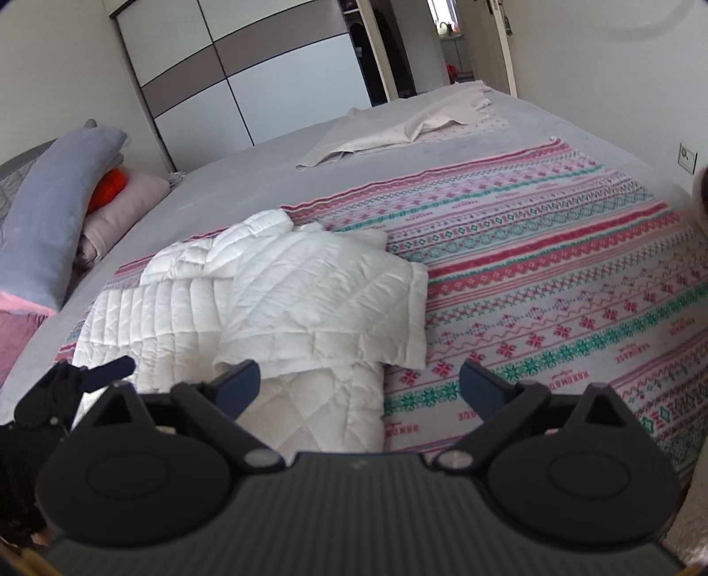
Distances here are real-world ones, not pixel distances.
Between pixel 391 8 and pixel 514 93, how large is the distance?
206.5 centimetres

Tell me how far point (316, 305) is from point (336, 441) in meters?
0.112

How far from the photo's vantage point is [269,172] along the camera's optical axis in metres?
0.903

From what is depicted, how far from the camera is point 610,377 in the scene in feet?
0.625

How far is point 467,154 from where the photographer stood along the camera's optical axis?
0.598 m

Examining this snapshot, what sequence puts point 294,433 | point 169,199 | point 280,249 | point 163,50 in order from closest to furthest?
point 294,433
point 280,249
point 169,199
point 163,50

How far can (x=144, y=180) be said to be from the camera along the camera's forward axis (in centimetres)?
115.9

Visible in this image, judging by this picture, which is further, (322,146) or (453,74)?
(453,74)

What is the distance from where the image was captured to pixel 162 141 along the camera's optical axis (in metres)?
2.035

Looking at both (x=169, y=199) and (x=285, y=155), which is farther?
(x=169, y=199)

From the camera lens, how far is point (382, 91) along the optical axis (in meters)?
1.849

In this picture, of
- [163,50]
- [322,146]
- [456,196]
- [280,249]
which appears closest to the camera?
[280,249]

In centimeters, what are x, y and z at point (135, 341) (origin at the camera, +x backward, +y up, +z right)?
(-36.3, -7.4, -29.7)

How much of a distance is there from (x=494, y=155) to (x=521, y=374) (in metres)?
0.485

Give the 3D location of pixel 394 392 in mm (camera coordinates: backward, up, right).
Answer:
(-254, -85, 29)

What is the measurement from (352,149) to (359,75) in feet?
4.540

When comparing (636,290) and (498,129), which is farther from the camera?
(498,129)

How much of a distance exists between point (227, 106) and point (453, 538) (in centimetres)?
240.4

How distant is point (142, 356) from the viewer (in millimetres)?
337

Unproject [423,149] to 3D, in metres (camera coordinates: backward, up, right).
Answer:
(-0.680, 0.303, 0.145)

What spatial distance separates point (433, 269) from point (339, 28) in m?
1.966

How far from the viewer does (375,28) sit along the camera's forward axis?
1670 millimetres

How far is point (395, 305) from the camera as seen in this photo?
280mm
